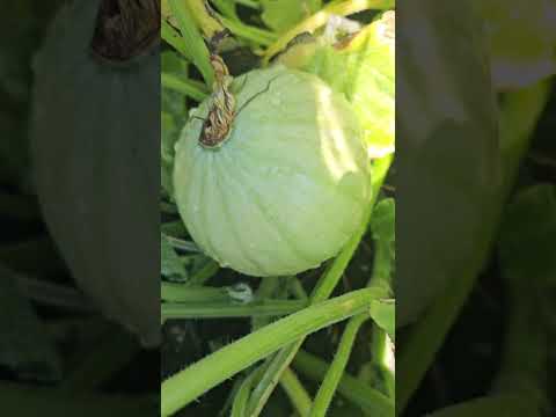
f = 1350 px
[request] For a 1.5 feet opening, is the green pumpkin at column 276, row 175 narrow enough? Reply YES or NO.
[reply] YES
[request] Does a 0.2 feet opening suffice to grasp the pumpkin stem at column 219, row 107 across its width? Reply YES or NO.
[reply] YES
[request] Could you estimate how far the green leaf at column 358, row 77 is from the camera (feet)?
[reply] about 4.6 feet
